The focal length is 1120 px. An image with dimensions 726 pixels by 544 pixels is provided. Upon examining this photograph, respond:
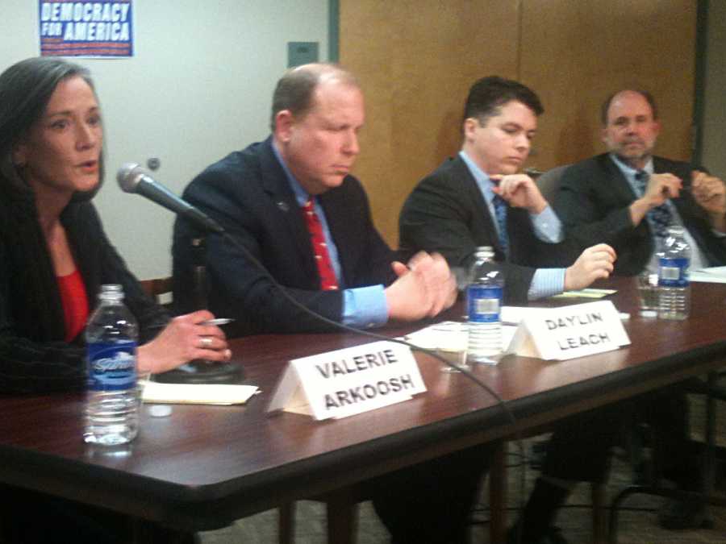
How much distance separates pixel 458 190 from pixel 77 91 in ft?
4.21

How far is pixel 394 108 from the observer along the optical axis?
4.67m

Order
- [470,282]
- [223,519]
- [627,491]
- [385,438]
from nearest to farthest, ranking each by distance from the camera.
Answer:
1. [223,519]
2. [385,438]
3. [470,282]
4. [627,491]

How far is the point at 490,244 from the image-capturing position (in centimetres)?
299

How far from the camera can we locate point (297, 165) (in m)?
2.51

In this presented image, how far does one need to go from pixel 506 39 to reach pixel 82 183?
3450 millimetres

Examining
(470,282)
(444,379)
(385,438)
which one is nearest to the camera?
(385,438)

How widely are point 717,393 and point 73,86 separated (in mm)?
1717

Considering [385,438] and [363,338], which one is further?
[363,338]

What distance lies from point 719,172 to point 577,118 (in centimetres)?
109

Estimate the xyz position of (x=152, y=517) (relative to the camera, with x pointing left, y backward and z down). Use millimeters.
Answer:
(223, -1185, 259)

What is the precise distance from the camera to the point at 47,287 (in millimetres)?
1853

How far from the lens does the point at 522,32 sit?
5.14 meters

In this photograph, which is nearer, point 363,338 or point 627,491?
point 363,338

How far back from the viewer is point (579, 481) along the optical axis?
8.58ft

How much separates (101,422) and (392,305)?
3.20 feet

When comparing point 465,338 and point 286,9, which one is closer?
point 465,338

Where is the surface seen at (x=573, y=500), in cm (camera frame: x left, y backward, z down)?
(-64, -342, 69)

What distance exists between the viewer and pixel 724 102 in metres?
5.98

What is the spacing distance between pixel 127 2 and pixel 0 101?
232 centimetres

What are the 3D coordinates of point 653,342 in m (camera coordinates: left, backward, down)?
(-0.56, -2.17, 0.13)

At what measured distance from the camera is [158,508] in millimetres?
1180

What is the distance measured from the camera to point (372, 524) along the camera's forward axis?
3136mm
